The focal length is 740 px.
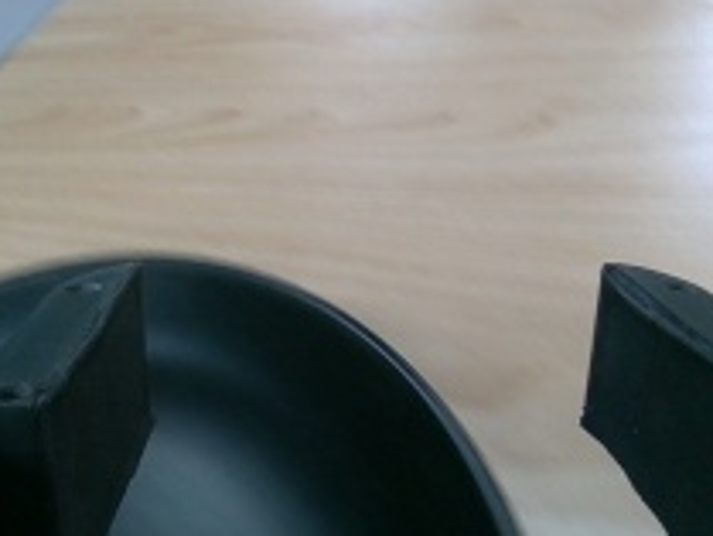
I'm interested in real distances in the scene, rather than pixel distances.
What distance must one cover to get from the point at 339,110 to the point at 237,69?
0.063m

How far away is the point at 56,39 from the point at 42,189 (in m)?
0.131

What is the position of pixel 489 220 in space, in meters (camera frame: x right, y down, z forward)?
(0.038, -0.014, 0.219)

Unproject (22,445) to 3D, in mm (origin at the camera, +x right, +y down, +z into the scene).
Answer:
(-31, 16, 66)

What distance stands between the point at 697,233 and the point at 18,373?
0.177m

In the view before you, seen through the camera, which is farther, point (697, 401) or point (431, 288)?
point (431, 288)

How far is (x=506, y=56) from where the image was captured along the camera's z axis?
10.65 inches

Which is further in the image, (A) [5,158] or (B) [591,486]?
(A) [5,158]

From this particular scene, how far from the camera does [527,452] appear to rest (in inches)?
6.64

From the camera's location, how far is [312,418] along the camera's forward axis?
0.551 ft

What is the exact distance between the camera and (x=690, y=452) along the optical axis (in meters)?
0.082

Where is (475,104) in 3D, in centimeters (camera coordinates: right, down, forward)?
(4.0, -5.6, 25.7)

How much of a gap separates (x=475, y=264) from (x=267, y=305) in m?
0.062

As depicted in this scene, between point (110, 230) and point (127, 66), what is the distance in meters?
0.115

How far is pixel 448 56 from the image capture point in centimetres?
27.9

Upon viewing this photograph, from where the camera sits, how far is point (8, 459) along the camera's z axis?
0.066 metres

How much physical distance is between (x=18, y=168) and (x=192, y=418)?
172mm

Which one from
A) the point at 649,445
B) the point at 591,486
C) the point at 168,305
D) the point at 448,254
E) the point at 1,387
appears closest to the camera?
the point at 1,387

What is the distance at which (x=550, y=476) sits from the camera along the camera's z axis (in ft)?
0.536

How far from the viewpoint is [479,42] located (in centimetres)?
28.1

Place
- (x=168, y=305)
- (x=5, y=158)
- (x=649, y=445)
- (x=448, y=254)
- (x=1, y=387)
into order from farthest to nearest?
(x=5, y=158), (x=448, y=254), (x=168, y=305), (x=649, y=445), (x=1, y=387)

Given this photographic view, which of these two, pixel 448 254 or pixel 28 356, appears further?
pixel 448 254

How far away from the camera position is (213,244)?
0.239 m
